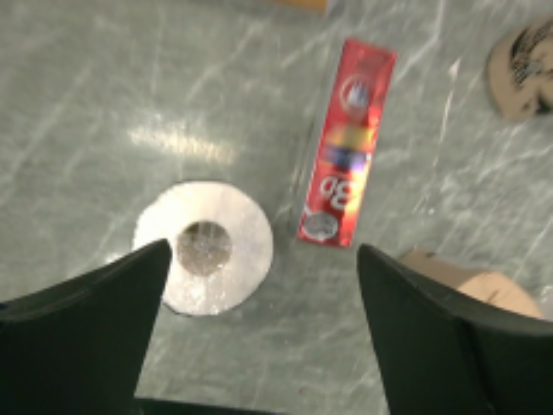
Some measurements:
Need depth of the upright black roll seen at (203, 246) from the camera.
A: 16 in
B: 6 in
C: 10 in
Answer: C: 10 in
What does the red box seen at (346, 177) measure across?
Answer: 2 in
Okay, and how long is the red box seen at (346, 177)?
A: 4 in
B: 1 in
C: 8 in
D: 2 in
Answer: C: 8 in
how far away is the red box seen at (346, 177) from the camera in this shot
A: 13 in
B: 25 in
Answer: A: 13 in
